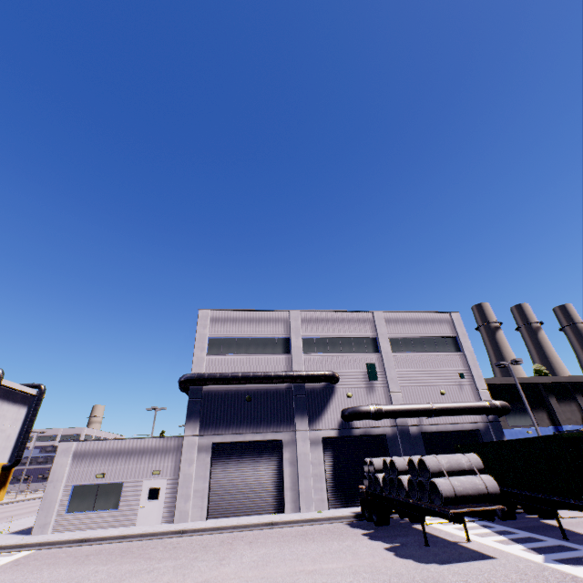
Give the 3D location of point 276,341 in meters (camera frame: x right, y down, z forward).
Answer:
(-1.31, 4.32, 25.36)

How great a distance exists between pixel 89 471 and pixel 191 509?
23.6 ft

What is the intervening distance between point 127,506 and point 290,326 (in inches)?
647

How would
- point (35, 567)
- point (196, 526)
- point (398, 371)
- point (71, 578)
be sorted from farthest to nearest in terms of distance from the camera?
point (398, 371), point (196, 526), point (35, 567), point (71, 578)

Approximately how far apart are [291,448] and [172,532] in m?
8.56

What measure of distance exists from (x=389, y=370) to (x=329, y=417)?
6.67 m

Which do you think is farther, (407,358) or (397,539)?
(407,358)

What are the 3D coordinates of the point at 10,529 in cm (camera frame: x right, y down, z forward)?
(-1881, 1595, 1952)

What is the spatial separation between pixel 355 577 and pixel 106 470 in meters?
17.7

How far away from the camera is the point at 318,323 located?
2661 cm

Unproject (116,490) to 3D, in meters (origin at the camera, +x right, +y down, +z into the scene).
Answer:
(-11.36, 12.90, 18.89)

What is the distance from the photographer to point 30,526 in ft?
66.0

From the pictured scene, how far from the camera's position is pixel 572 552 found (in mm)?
10203

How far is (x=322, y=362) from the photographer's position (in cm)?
2483

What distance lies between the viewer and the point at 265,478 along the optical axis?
66.8 ft

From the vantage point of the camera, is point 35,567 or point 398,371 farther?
point 398,371

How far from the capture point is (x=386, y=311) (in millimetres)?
28031

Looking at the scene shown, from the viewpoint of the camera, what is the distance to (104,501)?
18.5 meters

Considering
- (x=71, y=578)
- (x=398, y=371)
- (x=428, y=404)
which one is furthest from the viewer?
(x=398, y=371)

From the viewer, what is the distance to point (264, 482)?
2027 centimetres

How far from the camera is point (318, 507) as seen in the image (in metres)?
19.7

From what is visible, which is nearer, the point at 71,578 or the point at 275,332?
the point at 71,578

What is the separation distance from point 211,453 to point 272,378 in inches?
258
